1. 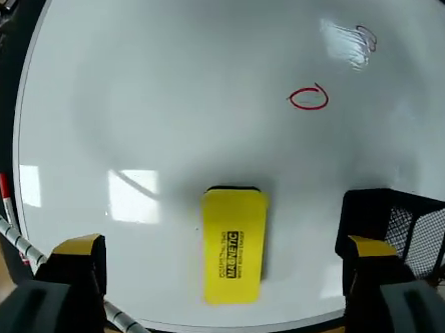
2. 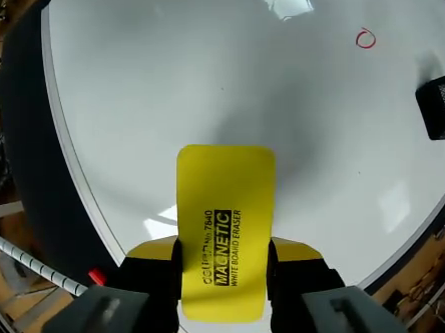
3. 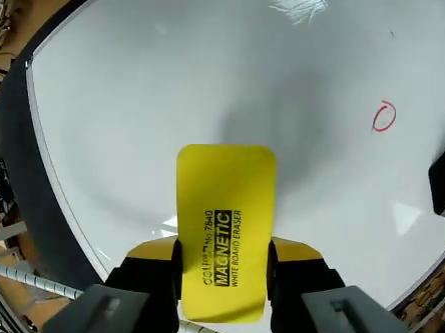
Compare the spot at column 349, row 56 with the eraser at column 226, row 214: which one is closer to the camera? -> the eraser at column 226, row 214
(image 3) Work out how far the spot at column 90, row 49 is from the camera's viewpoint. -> about 18.0 cm
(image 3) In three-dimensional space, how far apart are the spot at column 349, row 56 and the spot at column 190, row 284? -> about 23.0 cm
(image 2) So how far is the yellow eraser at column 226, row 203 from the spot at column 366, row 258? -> about 20.9 cm
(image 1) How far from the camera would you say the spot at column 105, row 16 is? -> about 16.9 cm
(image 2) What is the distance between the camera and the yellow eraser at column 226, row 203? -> about 9.5 cm
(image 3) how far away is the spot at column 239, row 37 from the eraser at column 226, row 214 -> about 16.0 cm
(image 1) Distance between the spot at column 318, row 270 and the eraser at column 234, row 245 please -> about 11.1 cm
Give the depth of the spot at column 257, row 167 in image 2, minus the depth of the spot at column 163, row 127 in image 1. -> -8.6 cm
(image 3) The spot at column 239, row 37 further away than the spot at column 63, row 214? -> no
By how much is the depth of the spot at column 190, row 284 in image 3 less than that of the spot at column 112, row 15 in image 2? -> 7.8 cm
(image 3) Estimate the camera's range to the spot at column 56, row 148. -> about 19.2 cm
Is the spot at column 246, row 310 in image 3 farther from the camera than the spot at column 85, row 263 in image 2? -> no
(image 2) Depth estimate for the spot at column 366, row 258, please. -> about 18.6 cm
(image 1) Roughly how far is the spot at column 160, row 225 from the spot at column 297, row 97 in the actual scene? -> about 17.4 cm
